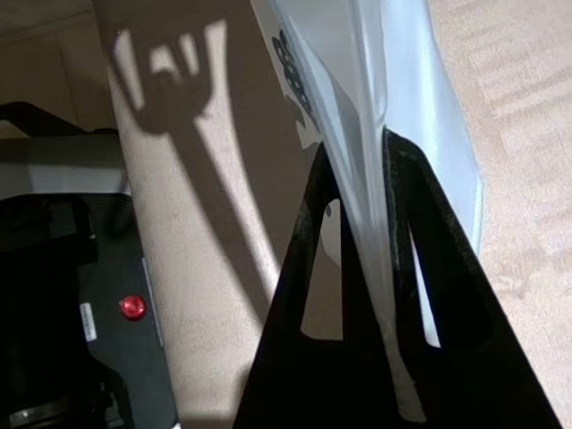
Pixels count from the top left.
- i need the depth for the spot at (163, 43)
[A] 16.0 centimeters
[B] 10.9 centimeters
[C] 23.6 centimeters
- C
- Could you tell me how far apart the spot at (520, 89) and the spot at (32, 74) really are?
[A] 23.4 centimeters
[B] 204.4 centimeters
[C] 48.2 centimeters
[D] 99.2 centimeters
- D
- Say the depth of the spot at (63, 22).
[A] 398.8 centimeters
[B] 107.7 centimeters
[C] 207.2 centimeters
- B
